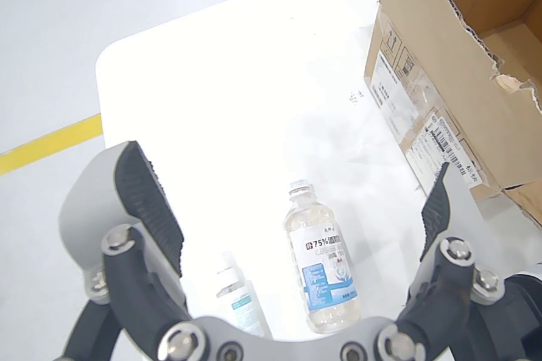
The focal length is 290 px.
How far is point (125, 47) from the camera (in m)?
0.53
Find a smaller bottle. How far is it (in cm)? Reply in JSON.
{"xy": [236, 296], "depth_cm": 35.5}
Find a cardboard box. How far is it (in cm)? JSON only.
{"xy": [537, 33], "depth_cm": 45.4}
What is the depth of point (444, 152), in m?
0.31
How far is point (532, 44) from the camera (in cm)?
45.6
